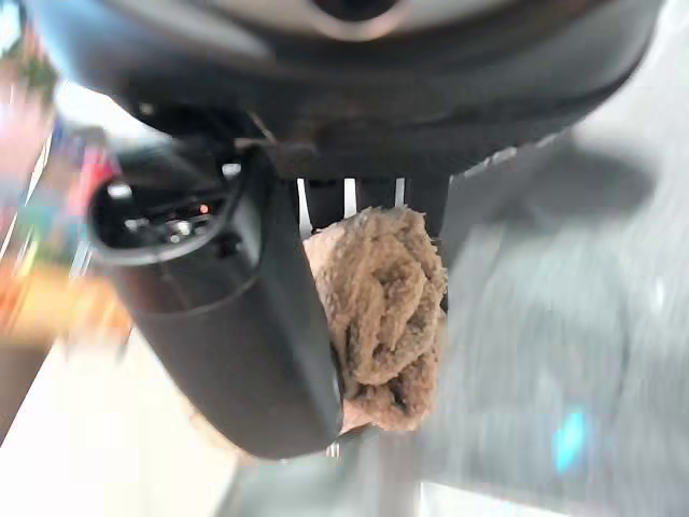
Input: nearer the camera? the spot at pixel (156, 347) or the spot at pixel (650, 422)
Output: the spot at pixel (156, 347)
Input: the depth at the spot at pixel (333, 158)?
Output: 0.063 m
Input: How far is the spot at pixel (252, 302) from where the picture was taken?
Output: 0.063 m
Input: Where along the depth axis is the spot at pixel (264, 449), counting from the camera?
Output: 0.088 m
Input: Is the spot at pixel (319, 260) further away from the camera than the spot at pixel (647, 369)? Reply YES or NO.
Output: NO
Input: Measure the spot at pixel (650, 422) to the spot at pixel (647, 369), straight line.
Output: 0.020 m
